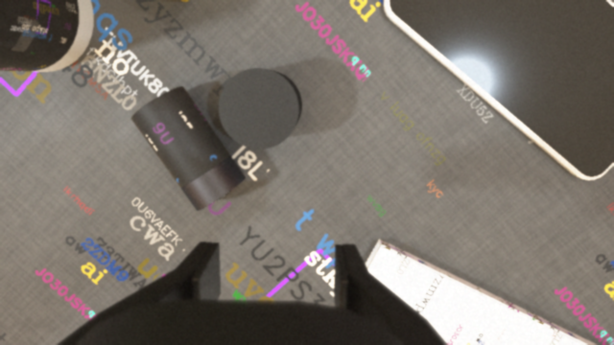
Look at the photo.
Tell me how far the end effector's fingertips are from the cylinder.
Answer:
The gap is 9.3 cm.
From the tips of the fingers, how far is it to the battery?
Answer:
About 10.3 cm.
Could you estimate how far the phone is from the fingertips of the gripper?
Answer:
18.1 cm from the fingertips.
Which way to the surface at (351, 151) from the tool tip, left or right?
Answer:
Right!
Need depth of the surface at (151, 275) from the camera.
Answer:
Its depth is about 27.6 cm.
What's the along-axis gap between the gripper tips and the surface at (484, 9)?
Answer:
About 10.5 cm along the axis.
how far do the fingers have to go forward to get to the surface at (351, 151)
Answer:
11.5 cm ahead.
